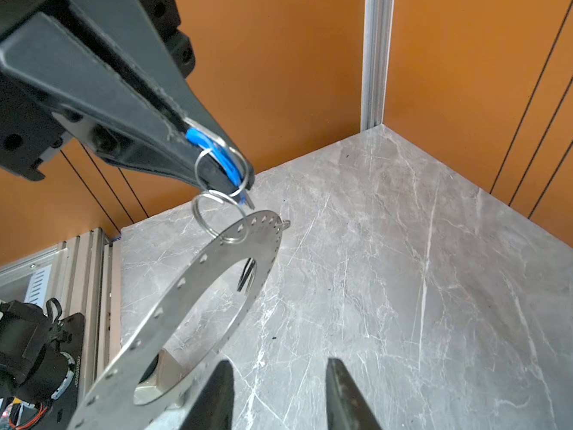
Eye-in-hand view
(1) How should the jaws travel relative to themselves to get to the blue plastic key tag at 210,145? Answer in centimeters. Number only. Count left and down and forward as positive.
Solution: 2, -6, 3
